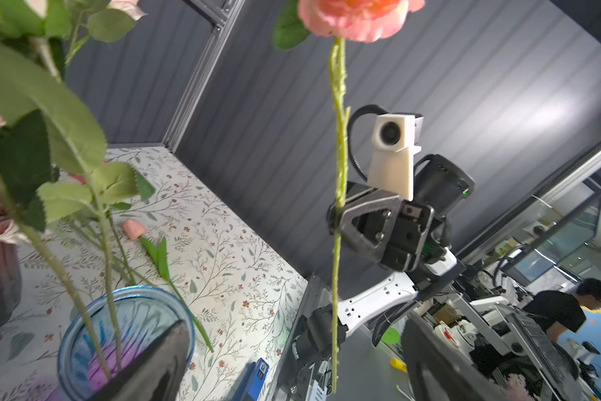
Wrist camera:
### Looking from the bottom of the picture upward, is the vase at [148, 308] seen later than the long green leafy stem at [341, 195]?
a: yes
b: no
b

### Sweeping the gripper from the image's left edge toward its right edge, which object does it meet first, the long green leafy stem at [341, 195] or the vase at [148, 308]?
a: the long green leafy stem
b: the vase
b

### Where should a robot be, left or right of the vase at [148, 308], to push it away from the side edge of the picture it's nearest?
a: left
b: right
a

